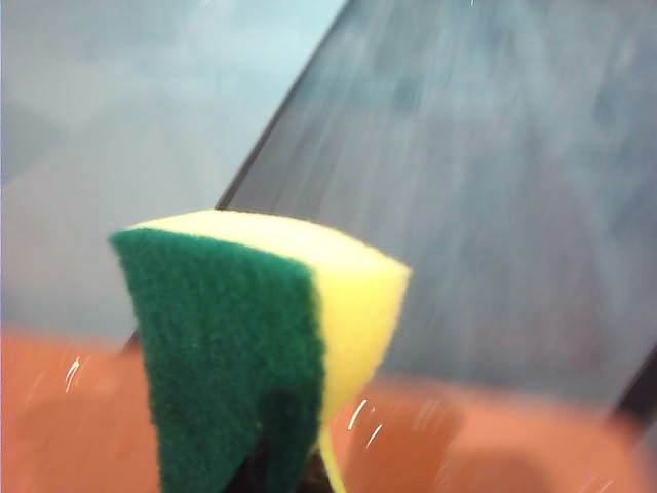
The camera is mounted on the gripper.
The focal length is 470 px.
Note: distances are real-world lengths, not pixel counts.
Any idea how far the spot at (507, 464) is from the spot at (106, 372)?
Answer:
My estimate is 32.8 cm.
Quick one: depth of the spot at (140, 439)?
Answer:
Maybe 35.6 cm.
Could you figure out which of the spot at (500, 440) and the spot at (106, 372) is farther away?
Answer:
The spot at (106, 372), it's more distant.
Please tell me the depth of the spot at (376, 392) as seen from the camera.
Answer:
37.6 cm.
